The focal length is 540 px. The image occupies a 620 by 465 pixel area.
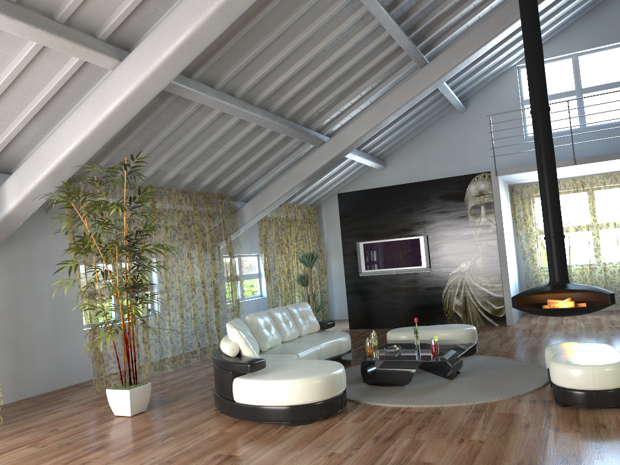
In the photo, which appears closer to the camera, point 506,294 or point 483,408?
point 483,408

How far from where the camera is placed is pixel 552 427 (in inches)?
150

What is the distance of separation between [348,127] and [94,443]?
5.87 meters

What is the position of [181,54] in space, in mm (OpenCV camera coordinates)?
(-1106, -1541, 4639)

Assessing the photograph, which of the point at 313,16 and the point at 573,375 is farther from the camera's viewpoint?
the point at 313,16

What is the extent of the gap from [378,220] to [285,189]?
1989 mm

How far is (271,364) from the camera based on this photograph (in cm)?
509

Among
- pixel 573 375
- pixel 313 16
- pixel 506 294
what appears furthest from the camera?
pixel 506 294

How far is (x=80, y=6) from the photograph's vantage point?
4414 mm

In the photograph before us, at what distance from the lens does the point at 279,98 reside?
7.32 meters

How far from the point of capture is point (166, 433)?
14.6 feet

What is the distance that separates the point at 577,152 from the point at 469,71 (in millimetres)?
2540

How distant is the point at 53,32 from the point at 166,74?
941mm

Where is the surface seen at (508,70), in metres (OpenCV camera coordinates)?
(3.92, -3.19, 10.58)

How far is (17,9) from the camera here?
157 inches

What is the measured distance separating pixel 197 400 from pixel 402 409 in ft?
7.12

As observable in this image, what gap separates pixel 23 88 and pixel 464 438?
186 inches

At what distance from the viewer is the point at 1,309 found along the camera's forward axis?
620 centimetres

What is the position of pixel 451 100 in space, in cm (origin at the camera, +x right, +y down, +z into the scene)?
(261, -245, 993)

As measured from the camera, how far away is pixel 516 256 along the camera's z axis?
10369 mm

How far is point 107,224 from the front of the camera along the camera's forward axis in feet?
16.7

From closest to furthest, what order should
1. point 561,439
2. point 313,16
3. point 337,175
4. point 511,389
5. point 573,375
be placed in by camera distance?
point 561,439
point 573,375
point 511,389
point 313,16
point 337,175

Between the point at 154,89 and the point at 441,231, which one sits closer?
the point at 154,89
